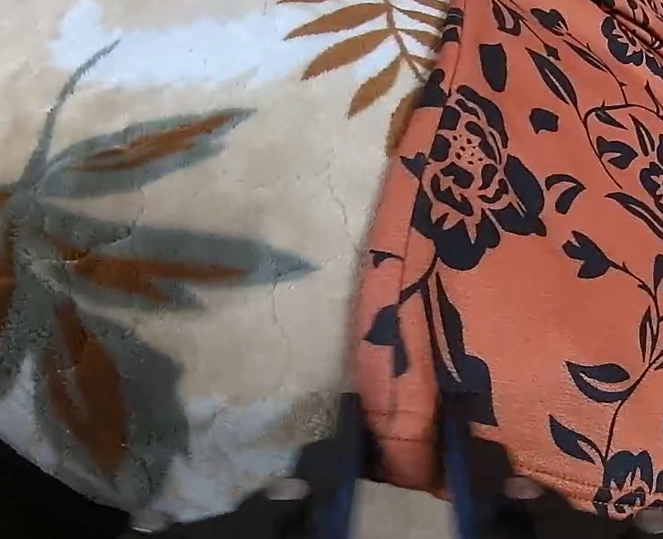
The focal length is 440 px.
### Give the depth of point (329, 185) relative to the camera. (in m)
Roughly 0.131 m from the viewpoint.

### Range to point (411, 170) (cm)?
13.4 cm or so.

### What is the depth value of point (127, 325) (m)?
It's roughly 0.109 m from the lens.

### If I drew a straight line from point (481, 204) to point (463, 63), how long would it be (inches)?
Close to 2.4 in.

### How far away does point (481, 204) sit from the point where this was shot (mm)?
138 mm from the camera.

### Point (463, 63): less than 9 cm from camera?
Nope

